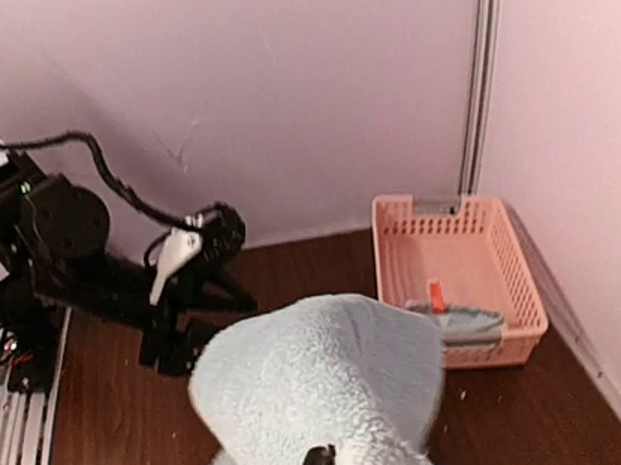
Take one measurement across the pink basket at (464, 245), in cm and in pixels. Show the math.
Actual span: about 22.0 cm
Opposite edges: (377, 285), (531, 274)
Apparent span = sqrt((531 - 377)^2 + (285 - 274)^2) = 154 px
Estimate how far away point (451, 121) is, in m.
0.901
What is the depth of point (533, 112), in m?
0.733
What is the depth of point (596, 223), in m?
0.619
